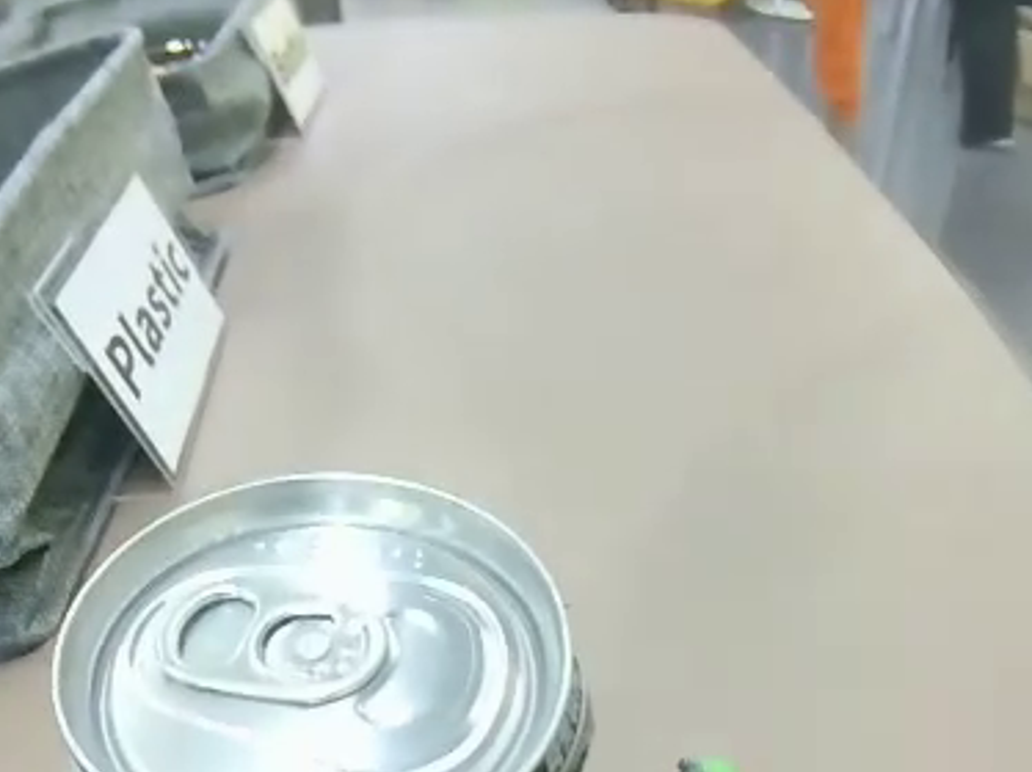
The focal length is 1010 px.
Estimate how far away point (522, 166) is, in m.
0.53
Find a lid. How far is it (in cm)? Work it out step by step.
Position in the image: (315, 665)
Opposite edges: (55, 683), (570, 655)
Size in pixels = √((570 - 55)² + (683 - 655)²) = 516 px
Real size ≈ 5.5 cm
Distance from the camera = focal length · real size / size in pixels = 1010 · 5.5 / 516 = 10.8 cm
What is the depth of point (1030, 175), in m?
2.52
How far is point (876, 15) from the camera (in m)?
1.66
